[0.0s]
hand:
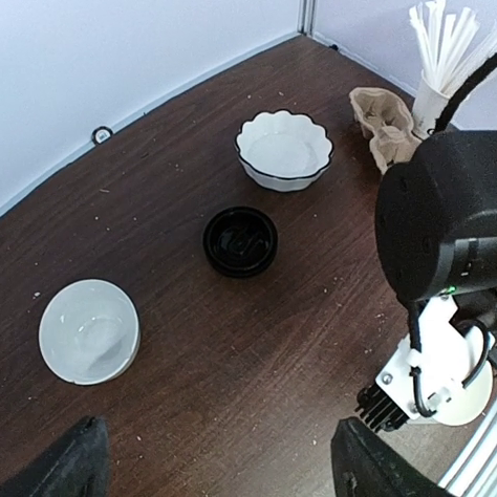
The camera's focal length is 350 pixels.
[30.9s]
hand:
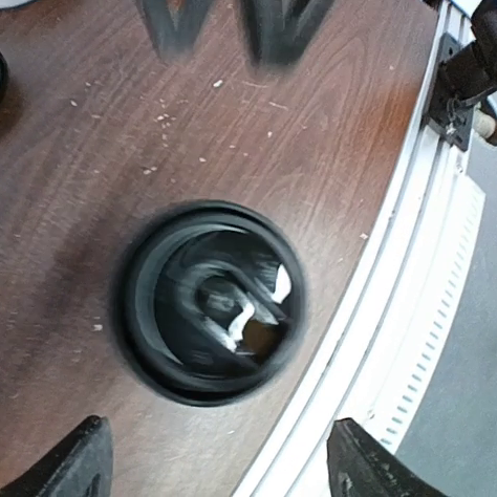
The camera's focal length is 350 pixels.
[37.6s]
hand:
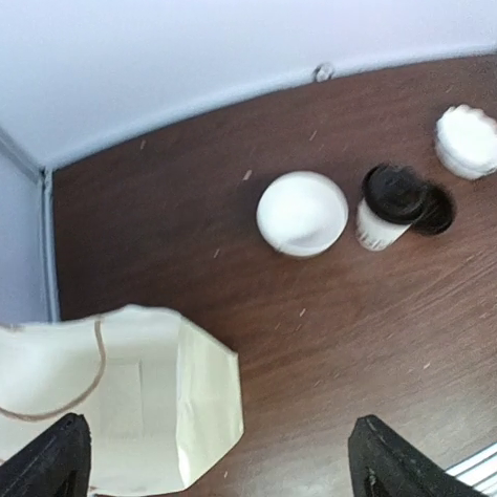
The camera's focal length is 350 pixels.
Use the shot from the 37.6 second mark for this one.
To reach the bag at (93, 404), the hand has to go left.
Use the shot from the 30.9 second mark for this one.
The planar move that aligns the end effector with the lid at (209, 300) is 0.2 in to the left and 0.6 in up.
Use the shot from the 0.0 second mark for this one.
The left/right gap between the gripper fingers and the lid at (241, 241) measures 1.0 in to the right.
